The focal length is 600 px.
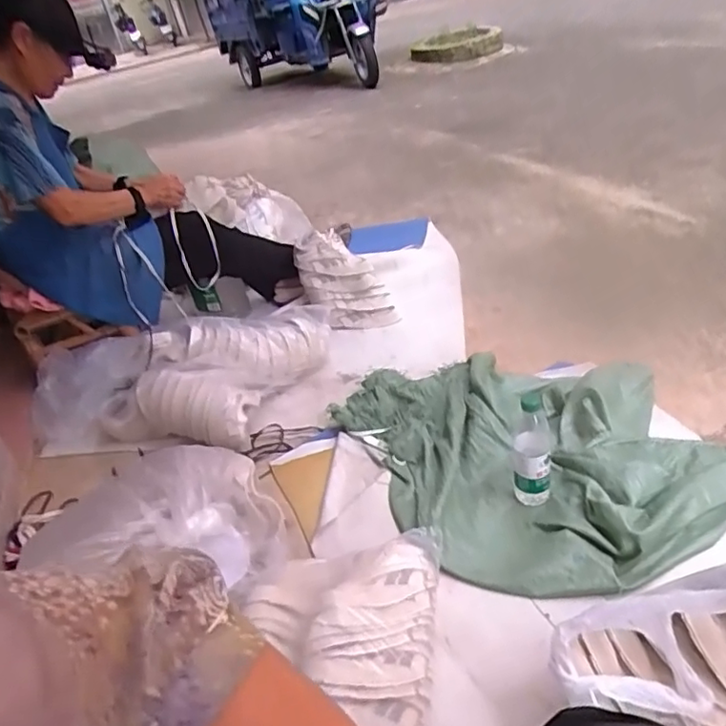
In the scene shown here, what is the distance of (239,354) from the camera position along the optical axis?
4.535ft

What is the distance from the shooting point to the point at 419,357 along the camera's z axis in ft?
4.882

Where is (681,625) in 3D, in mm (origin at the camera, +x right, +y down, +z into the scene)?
(366, 301, 689)

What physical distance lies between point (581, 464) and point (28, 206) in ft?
4.353

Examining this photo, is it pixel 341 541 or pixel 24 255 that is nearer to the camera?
pixel 341 541

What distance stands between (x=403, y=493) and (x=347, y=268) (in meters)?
0.756

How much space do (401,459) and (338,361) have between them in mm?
399

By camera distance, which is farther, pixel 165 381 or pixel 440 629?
pixel 165 381

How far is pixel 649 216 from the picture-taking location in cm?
212.9

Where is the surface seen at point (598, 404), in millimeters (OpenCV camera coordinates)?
(449, 80, 1141)

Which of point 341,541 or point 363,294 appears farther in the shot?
point 363,294

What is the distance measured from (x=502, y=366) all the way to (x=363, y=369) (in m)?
0.339

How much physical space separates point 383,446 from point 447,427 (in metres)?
0.146

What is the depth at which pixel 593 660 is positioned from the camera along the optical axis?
0.677 metres

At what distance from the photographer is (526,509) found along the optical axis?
107.5 centimetres

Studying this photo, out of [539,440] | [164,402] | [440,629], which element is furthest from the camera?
[164,402]

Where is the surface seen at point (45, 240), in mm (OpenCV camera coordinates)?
(-769, -296, 1448)

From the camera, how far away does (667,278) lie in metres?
1.568

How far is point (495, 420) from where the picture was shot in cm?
120.6

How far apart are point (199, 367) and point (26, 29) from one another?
89.8 centimetres

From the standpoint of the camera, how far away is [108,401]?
139.8 cm

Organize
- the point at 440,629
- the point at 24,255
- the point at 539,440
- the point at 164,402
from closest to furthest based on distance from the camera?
1. the point at 440,629
2. the point at 539,440
3. the point at 164,402
4. the point at 24,255

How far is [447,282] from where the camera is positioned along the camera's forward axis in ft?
5.293
